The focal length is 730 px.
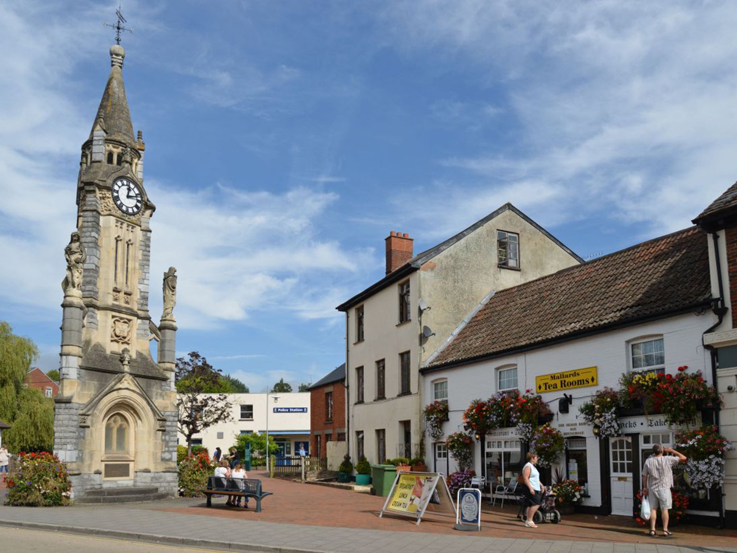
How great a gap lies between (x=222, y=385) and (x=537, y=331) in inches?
1880

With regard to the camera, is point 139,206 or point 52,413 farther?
point 52,413

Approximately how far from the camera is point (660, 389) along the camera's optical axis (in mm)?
15281

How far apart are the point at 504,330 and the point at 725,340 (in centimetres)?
912

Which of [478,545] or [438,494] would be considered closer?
[478,545]

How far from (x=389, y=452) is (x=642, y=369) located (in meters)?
13.4

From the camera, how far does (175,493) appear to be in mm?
22969

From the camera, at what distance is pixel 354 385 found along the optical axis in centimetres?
3278

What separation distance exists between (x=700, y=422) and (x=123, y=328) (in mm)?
16533

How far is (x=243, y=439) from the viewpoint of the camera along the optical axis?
5869 cm

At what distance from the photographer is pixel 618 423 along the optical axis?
16.8 m

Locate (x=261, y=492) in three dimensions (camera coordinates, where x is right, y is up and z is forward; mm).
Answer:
(-2702, -5427, 18438)

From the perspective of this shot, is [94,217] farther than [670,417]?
Yes

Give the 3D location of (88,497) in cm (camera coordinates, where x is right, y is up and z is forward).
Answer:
(-791, -624, 2072)

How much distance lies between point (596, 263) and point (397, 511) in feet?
33.4

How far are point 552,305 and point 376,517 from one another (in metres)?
8.61

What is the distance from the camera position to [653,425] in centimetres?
1589

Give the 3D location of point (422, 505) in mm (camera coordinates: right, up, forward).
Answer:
(1152, -4865, 15594)

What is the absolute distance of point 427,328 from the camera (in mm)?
26094

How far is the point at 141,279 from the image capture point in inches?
939

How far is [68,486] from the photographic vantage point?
789 inches

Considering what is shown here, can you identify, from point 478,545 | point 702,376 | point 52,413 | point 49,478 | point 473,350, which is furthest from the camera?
point 52,413

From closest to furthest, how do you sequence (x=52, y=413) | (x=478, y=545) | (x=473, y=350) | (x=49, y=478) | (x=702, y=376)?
(x=478, y=545), (x=702, y=376), (x=49, y=478), (x=473, y=350), (x=52, y=413)
